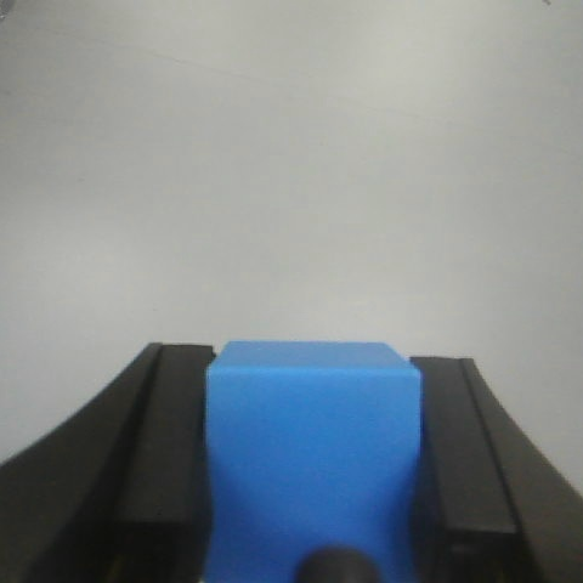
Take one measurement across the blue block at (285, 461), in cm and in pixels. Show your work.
Real span ≈ 3.1 cm
Endpoints: (207, 461), (416, 463)
Span in the image = √((416 - 207)² + (463 - 461)²) = 209 px
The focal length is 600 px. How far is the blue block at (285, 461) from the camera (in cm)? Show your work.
Distance = focal length × real span / span in the image = 600 × 3.1 / 209 = 8.9 cm
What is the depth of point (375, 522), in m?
0.091
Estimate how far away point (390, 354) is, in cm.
9.9
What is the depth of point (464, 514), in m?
0.074
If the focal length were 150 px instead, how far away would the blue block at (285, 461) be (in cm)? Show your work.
Distance = focal length × real span / span in the image = 150 × 3.1 / 209 = 2.2 cm
